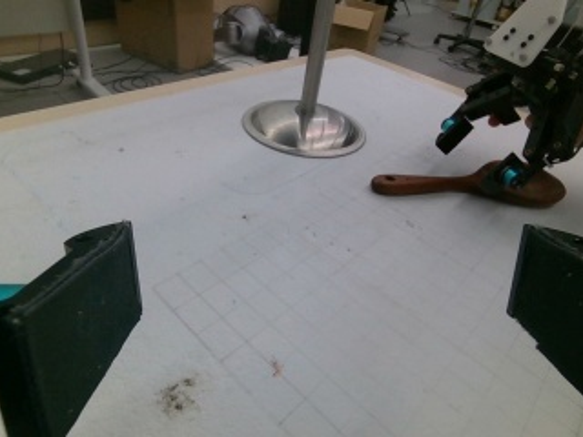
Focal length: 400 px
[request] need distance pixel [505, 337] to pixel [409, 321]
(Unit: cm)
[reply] approx. 7 cm
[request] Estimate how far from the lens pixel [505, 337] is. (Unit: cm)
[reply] approx. 27 cm
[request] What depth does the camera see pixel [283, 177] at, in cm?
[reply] approx. 39 cm
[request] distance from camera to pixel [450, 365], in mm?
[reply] approx. 247 mm
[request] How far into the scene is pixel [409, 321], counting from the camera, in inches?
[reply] approx. 11 in
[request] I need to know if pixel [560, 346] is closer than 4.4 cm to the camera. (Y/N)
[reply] N
